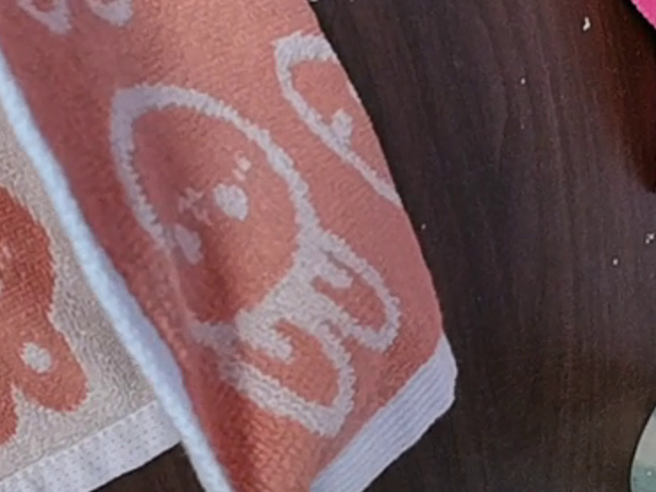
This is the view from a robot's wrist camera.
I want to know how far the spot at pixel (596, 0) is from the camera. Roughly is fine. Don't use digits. Twenty-three centimetres
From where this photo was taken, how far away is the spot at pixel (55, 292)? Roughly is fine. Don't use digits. Thirteen centimetres
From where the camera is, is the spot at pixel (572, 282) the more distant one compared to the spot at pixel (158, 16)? Yes
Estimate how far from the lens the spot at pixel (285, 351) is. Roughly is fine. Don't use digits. Ten centimetres
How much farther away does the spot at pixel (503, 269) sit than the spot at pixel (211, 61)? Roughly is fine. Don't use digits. Nine centimetres
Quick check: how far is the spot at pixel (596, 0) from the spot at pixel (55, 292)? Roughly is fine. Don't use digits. Twenty-four centimetres
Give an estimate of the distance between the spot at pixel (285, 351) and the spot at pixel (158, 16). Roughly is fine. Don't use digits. Eight centimetres
